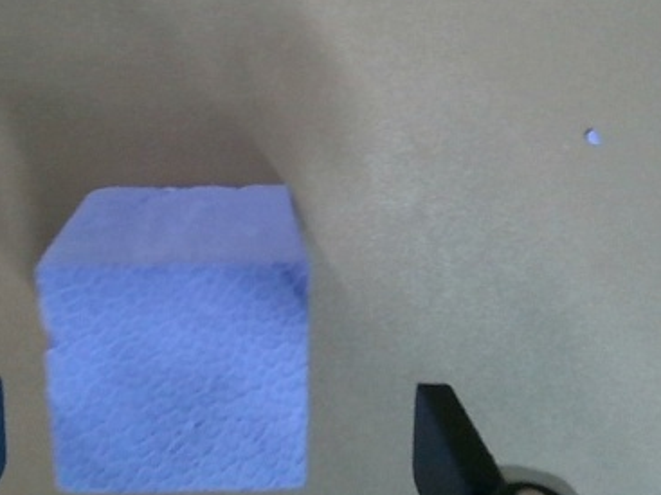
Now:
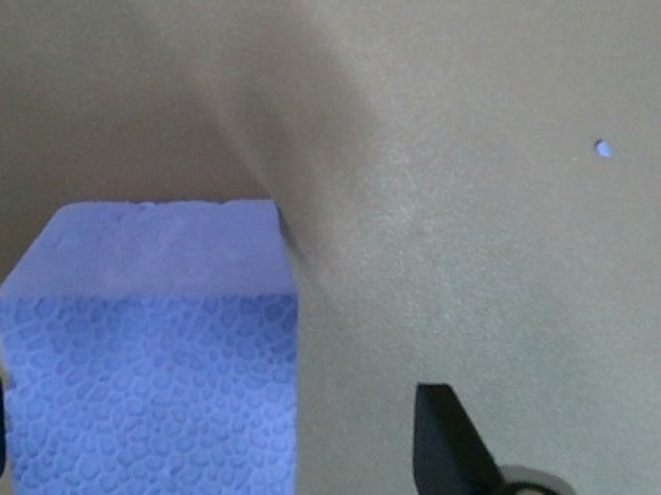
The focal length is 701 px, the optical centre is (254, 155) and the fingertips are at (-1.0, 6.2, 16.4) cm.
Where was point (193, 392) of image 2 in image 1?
[214, 351]
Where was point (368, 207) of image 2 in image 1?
[374, 192]
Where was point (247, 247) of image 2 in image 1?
[263, 224]
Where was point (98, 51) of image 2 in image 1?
[123, 48]
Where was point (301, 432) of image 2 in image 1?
[312, 399]
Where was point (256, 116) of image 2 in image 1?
[270, 107]
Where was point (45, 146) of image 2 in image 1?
[75, 135]
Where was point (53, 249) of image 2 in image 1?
[86, 226]
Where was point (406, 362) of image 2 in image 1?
[409, 338]
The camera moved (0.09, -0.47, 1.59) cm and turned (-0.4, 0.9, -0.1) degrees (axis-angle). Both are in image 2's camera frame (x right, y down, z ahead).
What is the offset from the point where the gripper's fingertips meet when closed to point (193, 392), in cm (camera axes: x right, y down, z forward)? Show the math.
In image 1: (214, 351)
Lens distortion: small
Corrected for the turn = (214, 351) rotated by (0.4, -0.9, 0.1) degrees = (203, 346)
Parallax in y = 346 - 392 = -46 px
Pixels from centre = 346 - 155 = 191 px
Depth = (focal length · move down - pixels from centre · move ahead) / parallax = (701 · (-0.47) - 191 · 1.59) / (-46) = (-329.47 - 303.69) / (-46) = -633.16 / (-46) = 13.8 cm
Right of the camera = (x - centre x) · depth / focal length = (193 - 254) · 13.8 / 701 = -1.2 cm
Down from the camera = (y - centre y) · depth / focal length = (392 - 155) · 13.8 / 701 = 4.7 cm
From the fingertips = (right, down, depth) - fingertips = (-1.2, 4.7, 13.8) - (-1.0, 6.2, 16.4) = (-0.2, -1.5, -2.6) cm
If I closed now, would that point be between the fingertips? maybe
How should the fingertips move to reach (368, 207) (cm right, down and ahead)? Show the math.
In image 1: (374, 192)
Lens distortion: small
Corrected for the turn = (374, 192) rotated by (0.4, -0.9, 0.1) degrees = (363, 187)
Parallax in y = 187 - 207 = -20 px
Pixels from centre = 187 - 155 = 32 px
Depth = (focal length · move down - pixels from centre · move ahead) / parallax = (701 · (-0.47) - 32 · 1.59) / (-20) = (-329.47 - 50.88) / (-20) = -380.35 / (-20) = 19.0 cm
Right of the camera = (x - centre x) · depth / focal length = (368 - 254) · 19.0 / 701 = 3.1 cm
Down from the camera = (y - centre y) · depth / focal length = (207 - 155) · 19.0 / 701 = 1.4 cm
From the fingertips = (right, down, depth) - fingertips = (3.1, 1.4, 19.0) - (-1.0, 6.2, 16.4) = (4.1, -4.8, 2.6) cm
If I closed now, would that point be between the fingertips? no
